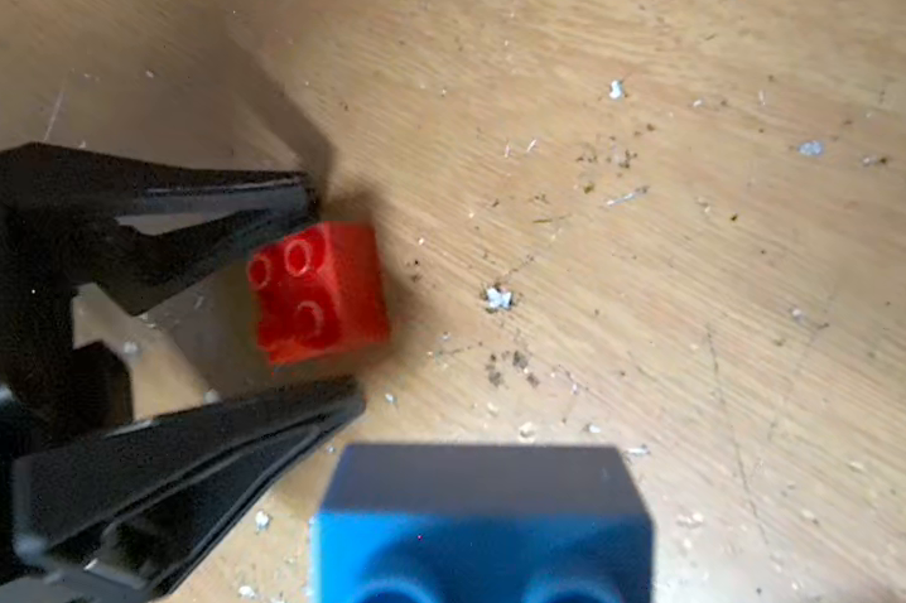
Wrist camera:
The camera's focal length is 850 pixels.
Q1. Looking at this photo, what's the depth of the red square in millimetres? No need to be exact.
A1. 227

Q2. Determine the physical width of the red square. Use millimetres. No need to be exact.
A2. 35

